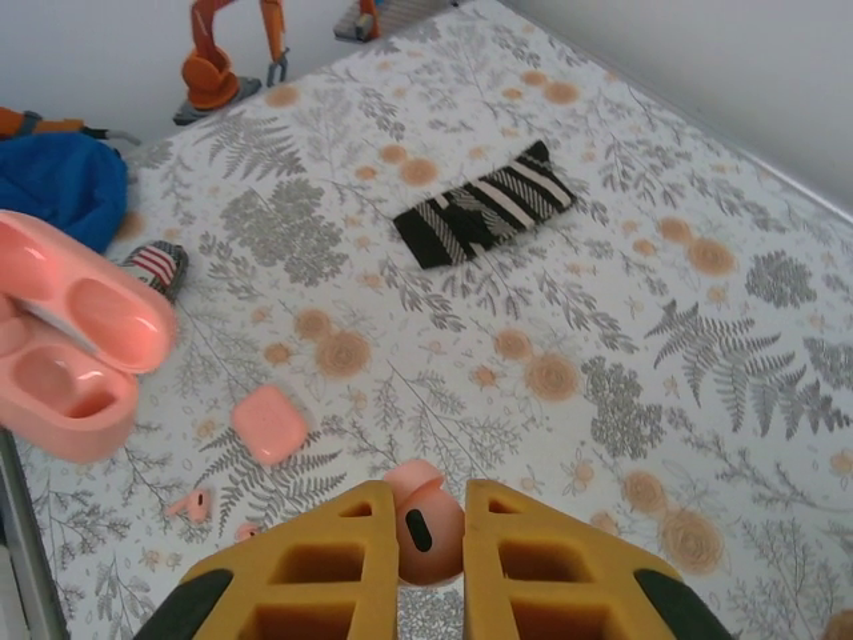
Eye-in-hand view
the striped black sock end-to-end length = 16.4 centimetres.
